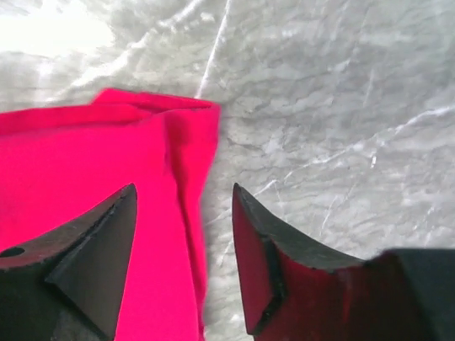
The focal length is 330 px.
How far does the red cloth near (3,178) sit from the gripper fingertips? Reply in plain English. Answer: Distance from the claw tips to the red cloth is estimated at 14.8 cm.
